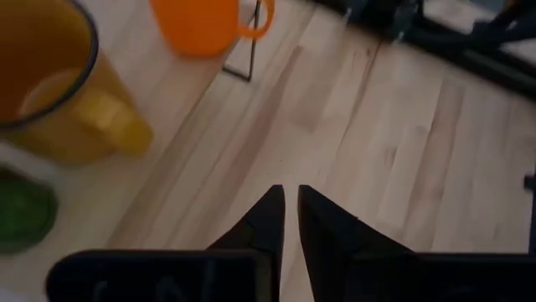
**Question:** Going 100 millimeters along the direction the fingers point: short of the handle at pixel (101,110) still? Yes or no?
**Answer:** No.

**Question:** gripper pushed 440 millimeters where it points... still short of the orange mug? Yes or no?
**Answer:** No.

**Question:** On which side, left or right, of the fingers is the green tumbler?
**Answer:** Left.

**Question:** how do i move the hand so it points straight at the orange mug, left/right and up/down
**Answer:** Left 74 millimeters / up 79 millimeters.

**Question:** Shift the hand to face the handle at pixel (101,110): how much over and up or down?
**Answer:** Left 121 millimeters / up 22 millimeters.

